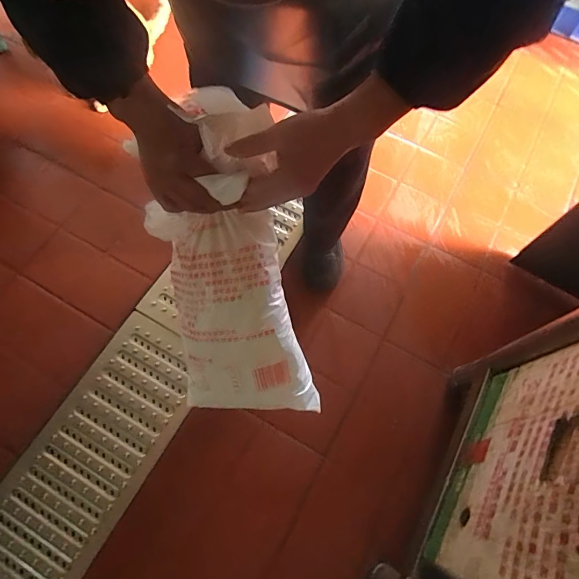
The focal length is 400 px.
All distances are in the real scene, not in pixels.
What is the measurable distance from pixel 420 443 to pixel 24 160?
1.282 metres

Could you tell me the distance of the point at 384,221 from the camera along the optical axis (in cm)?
109.5

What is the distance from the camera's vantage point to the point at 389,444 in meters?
0.852

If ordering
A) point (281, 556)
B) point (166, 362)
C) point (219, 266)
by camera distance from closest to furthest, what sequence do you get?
point (219, 266) → point (281, 556) → point (166, 362)

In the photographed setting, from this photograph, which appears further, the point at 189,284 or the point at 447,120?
the point at 447,120

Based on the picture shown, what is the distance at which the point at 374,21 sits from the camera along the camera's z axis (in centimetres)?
48.7

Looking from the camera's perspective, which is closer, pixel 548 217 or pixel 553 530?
pixel 553 530

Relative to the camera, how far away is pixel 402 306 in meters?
0.998

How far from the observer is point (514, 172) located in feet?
3.857

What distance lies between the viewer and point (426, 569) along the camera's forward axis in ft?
2.002

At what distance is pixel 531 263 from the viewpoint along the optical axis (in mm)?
1103

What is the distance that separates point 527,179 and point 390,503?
3.134 ft

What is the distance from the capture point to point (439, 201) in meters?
1.121

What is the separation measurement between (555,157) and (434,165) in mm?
386

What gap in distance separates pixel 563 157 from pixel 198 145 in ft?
4.140

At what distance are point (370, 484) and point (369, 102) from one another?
28.66 inches

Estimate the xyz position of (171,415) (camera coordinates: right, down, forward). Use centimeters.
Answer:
(-25.6, 27.4, 87.1)

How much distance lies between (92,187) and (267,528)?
94.6 centimetres

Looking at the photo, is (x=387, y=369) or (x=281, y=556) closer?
(x=281, y=556)

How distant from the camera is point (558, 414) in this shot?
0.477 meters

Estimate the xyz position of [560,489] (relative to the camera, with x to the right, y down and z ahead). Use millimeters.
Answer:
(274, 202, 406)

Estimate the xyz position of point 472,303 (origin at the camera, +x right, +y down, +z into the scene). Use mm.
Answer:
(456, 34, 998)

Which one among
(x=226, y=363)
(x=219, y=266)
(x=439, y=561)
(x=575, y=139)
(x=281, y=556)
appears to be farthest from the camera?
(x=575, y=139)
